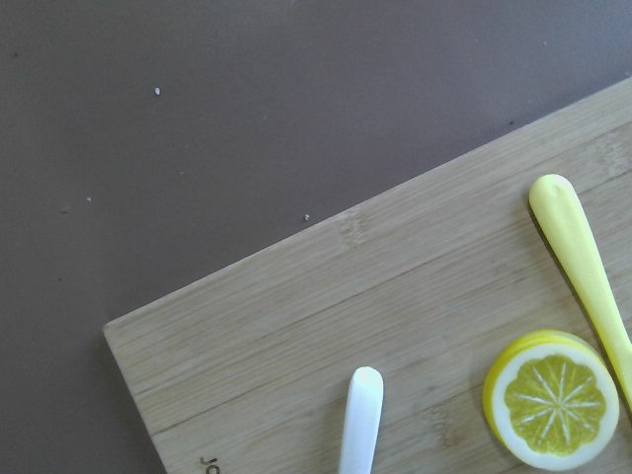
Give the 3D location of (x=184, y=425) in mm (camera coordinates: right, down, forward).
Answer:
(-70, 99, 239)

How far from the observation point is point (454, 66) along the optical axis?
0.808 ft

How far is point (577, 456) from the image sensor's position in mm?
208

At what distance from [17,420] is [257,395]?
14.6 cm

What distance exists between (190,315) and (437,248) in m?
0.133

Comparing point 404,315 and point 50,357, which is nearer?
point 404,315

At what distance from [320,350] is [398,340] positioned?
0.131ft

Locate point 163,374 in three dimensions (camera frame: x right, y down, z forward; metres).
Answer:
(-0.081, 0.073, 0.240)

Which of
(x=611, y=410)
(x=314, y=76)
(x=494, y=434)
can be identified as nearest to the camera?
(x=611, y=410)

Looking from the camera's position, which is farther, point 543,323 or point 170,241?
point 170,241

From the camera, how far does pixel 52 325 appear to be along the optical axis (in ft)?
0.854

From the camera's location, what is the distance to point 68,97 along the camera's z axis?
26.0 cm

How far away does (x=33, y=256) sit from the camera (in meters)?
0.261

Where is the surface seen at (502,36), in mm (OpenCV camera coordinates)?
(99, -107, 245)

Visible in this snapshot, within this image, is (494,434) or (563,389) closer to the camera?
(563,389)

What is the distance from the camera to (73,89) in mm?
260

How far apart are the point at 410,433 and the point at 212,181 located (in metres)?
0.169

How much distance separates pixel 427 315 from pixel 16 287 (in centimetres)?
23.1

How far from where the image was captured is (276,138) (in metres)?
0.252

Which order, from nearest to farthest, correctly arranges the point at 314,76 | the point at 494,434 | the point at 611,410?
the point at 611,410 < the point at 494,434 < the point at 314,76

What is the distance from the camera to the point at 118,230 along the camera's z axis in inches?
10.16

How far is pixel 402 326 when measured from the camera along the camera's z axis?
0.232 meters

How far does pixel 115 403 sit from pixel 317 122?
0.194 meters
